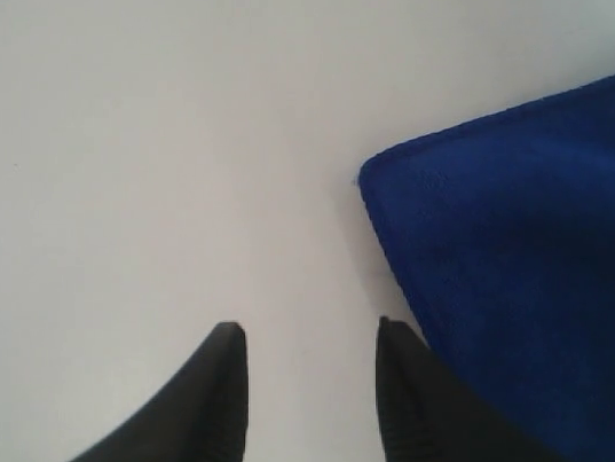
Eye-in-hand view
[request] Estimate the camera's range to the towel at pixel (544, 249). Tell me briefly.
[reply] 19.7 cm or so.
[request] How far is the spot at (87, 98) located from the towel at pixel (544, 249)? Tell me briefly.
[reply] They're about 19.2 cm apart.
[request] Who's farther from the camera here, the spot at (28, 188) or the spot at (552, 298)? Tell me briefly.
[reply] Farther: the spot at (28, 188)
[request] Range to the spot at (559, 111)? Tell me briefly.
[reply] I'd estimate 21.4 cm.
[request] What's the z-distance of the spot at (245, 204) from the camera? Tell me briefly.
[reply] Maybe 22.2 cm.
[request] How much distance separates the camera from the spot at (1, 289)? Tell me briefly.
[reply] I'd say 22.4 cm.
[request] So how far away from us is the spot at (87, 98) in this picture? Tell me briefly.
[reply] 24.0 cm.
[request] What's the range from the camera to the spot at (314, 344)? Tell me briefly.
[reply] I'd estimate 20.7 cm.
